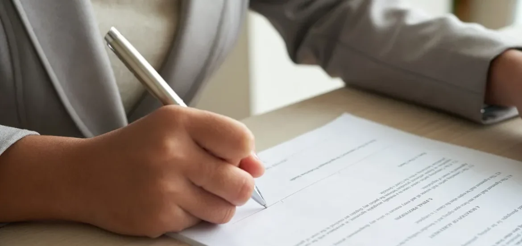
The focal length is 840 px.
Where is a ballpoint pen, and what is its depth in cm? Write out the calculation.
Pixel: (150, 78)
Endpoints: (108, 31), (264, 205)
Size in pixels = sqrt((264 - 108)**2 + (205 - 31)**2) = 234 px
Physical size ~ 13.0 cm
Depth = focal length * physical size / size in pixels = 840 * 13.0 / 234 = 46.7 cm
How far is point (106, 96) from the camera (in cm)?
57.7
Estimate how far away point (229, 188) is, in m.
0.44
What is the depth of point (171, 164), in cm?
43.5
